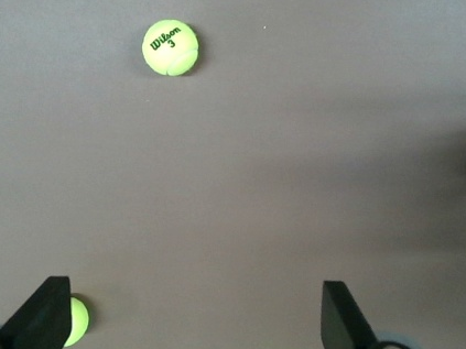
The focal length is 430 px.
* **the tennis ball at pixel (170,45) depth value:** 50 cm
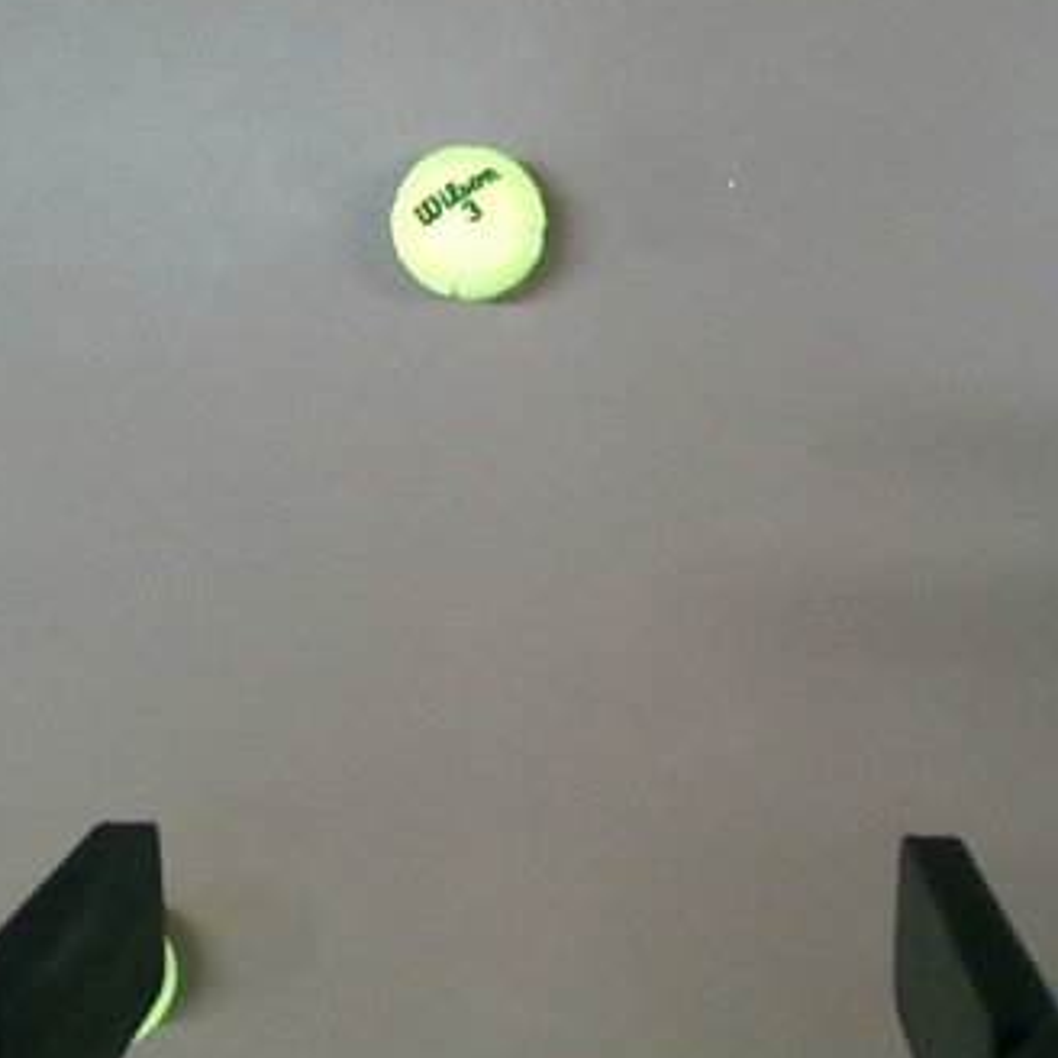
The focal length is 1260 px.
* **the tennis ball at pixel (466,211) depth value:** 54 cm
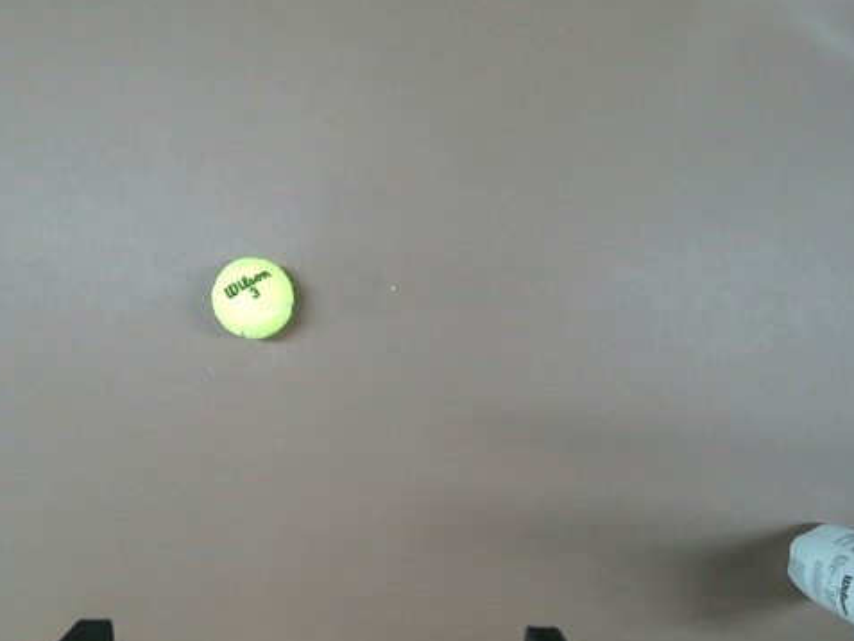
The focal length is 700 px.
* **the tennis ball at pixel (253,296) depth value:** 57 cm
